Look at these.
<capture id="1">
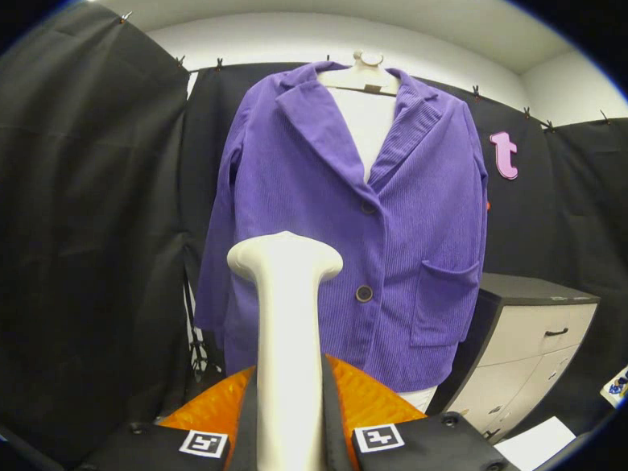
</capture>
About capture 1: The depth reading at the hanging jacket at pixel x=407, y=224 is 35.1 centimeters.
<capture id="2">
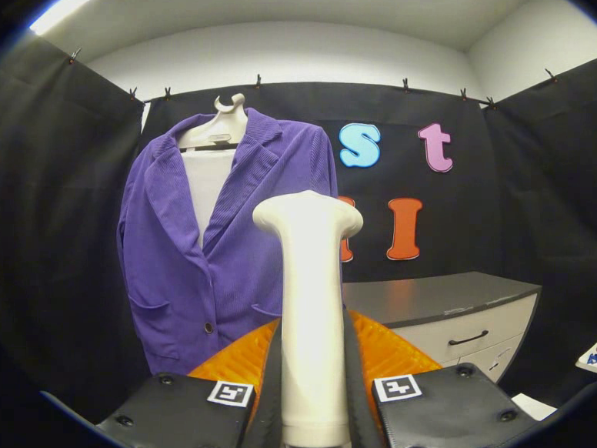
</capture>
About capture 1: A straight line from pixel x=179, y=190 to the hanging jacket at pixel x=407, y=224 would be 105.3 centimeters long.
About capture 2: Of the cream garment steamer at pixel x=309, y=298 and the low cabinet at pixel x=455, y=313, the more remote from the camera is the low cabinet.
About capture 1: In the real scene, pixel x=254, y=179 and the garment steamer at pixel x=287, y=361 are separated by 30.2 centimeters, point to point.
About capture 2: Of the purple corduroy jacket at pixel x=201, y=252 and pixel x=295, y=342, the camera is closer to pixel x=295, y=342.
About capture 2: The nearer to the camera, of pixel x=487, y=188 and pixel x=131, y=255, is pixel x=131, y=255.
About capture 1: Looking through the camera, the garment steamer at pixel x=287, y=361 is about 10.9 centimeters away.
